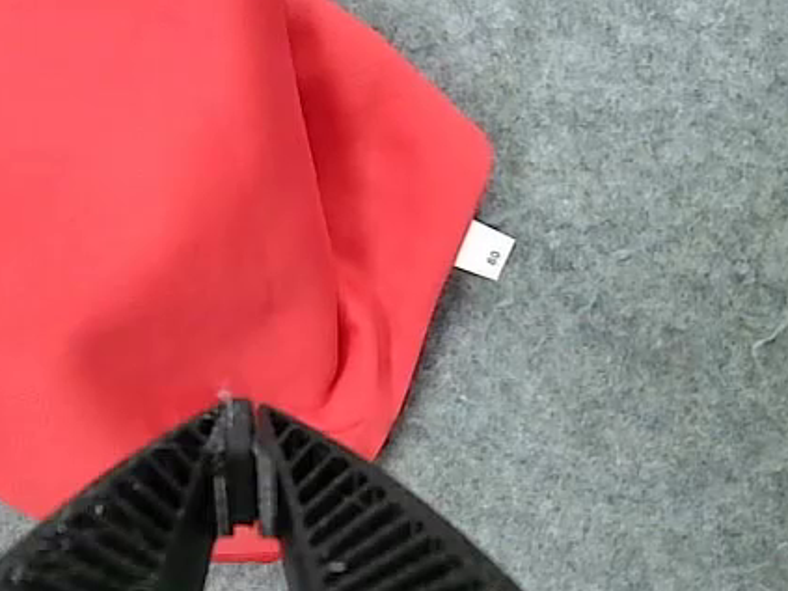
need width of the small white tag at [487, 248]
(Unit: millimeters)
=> 14 mm.
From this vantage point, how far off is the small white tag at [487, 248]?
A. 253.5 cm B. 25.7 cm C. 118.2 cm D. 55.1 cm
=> B
